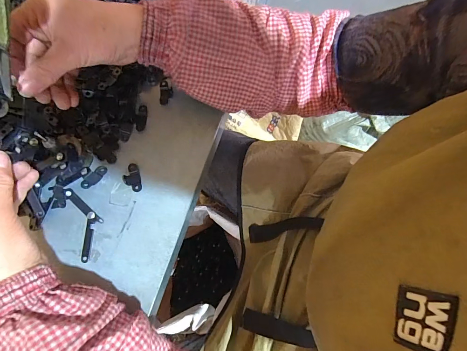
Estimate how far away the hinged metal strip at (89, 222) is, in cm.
30.5
